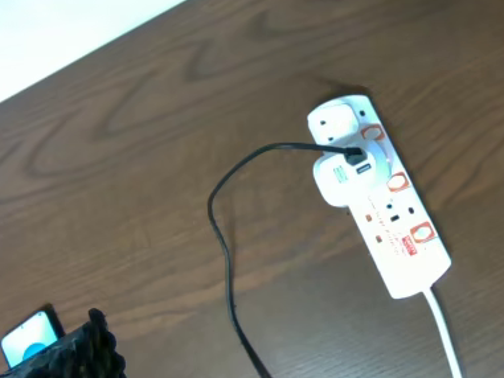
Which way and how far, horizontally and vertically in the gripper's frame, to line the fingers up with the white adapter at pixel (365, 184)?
right: 4.3 centimetres, then down: 8.9 centimetres
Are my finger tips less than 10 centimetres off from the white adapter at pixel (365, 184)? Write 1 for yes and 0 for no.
0
